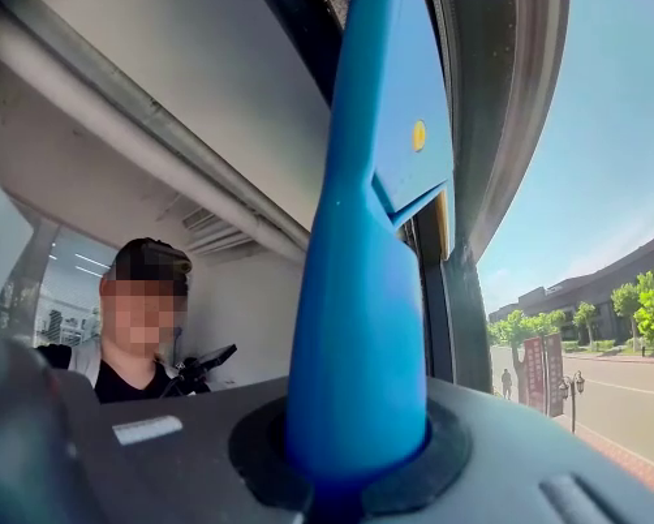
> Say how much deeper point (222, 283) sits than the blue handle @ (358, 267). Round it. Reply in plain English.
Point (222, 283) is farther by 2.9 m.
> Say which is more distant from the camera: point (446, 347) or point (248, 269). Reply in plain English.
Point (248, 269) is the farther one.
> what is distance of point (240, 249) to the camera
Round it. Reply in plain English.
It's 3.1 m away.
